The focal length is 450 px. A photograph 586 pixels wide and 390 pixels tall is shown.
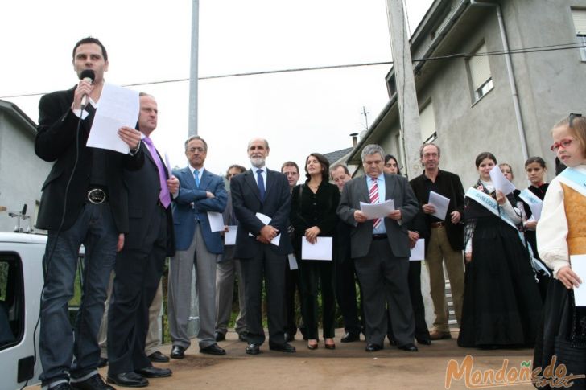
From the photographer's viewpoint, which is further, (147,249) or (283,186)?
(283,186)

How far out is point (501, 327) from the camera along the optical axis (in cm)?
430

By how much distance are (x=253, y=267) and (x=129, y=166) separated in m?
1.89

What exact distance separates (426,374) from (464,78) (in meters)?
9.95

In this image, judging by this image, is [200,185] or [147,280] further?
[200,185]

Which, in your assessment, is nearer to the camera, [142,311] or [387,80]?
[142,311]

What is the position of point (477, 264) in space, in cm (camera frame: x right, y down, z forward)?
(187, 70, 456)

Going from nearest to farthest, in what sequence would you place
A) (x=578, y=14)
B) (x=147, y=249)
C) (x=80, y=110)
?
(x=80, y=110) < (x=147, y=249) < (x=578, y=14)

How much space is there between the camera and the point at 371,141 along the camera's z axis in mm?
19000

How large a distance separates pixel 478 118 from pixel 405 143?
5.31m

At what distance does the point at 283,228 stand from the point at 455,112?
9.11 metres

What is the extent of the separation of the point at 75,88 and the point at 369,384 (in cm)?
265

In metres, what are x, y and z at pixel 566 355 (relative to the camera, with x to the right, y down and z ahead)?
(1.35, 0.79, 2.23)

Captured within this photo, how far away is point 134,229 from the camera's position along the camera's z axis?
9.94 ft

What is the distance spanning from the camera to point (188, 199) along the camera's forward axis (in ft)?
14.5

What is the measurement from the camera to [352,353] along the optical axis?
4270 millimetres

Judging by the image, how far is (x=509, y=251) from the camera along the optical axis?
450cm

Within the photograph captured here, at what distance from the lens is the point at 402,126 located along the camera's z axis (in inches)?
265

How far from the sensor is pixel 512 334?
13.9 ft

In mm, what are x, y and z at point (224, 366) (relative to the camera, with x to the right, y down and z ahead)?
(-556, 1401, 3682)

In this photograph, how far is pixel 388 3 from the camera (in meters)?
7.57

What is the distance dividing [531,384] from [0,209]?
5092mm

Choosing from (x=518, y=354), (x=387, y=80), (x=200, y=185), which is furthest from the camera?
(x=387, y=80)
